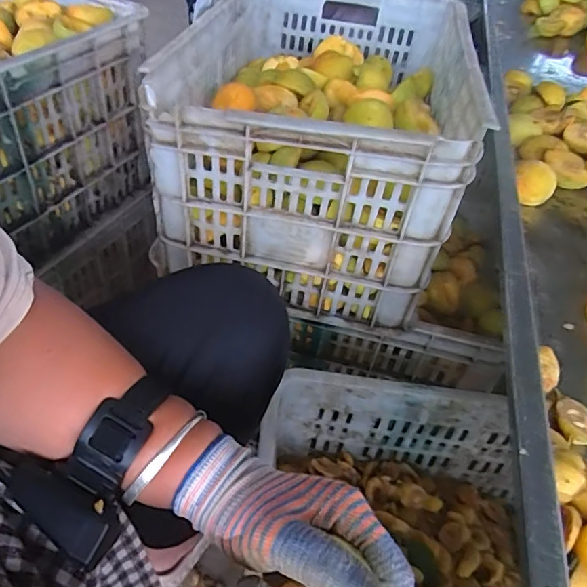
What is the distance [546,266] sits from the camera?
0.591 meters

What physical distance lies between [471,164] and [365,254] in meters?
0.156

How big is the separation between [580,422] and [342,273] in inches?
11.03

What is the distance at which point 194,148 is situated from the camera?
498 mm

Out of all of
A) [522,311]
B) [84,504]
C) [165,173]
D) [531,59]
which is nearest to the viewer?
[84,504]

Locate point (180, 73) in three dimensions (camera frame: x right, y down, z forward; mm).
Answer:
(-135, -262, 575)

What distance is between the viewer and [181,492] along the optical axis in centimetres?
30.2

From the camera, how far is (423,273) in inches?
23.46

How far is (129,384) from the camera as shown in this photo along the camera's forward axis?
32.8 cm

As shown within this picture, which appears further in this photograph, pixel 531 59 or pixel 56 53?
pixel 531 59

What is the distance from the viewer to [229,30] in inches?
27.27

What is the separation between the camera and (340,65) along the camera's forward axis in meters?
0.796

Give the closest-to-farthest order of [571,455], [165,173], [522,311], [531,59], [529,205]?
1. [571,455]
2. [522,311]
3. [165,173]
4. [529,205]
5. [531,59]

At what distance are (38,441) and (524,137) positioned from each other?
2.601ft

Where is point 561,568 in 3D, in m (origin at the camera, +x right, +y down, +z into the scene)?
(0.150, 0.154, 0.301)

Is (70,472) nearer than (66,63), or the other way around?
(70,472)

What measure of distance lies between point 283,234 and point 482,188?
81.1cm

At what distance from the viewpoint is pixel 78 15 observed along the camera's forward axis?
0.636 metres

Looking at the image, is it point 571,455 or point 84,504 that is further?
point 571,455

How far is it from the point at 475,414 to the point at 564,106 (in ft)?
1.867

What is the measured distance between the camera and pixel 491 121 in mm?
490

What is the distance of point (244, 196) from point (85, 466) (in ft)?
1.082

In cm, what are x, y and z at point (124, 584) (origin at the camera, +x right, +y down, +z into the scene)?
(-13.3, 22.7, 39.6)
